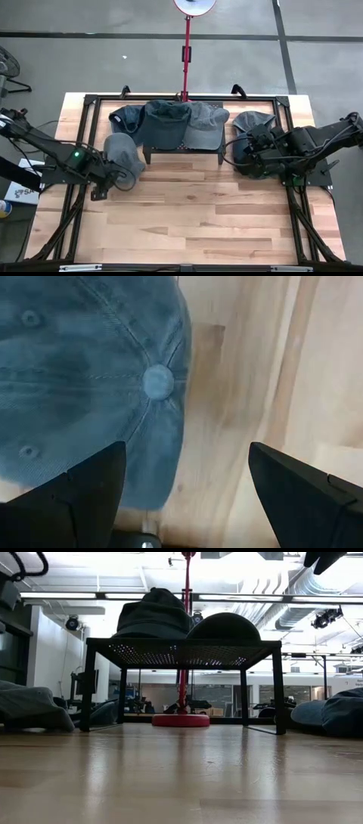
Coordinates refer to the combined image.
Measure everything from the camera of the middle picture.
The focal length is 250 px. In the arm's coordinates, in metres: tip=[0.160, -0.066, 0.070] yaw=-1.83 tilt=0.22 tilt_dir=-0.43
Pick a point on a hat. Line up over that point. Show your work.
Hat: pixel (51, 382)
Where the gripper would land: (184, 449)
Offset right in the picture ≈ -0.065 m
Offset up in the picture ≈ 0.034 m
Picture right, in the arm's axes = (cos(yaw), sin(yaw)) = (cos(-1.83), sin(-1.83)) = (-0.256, -0.967)
Picture up, in the arm's axes = (-sin(yaw), cos(yaw)) = (0.967, -0.256)
Move = offset right · picture right + offset up · picture up = -0.065 · (-0.256, -0.967) + 0.034 · (0.967, -0.256) = (0.050, 0.054) m
Goal = tip + move = (0.160, -0.066) + (0.050, 0.054) = (0.210, -0.012) m
Distance to move = √(0.050² + 0.054²) = 0.074 m
Already lined up (within 0.02 m)? 0.074 ≥ 0.02, so no
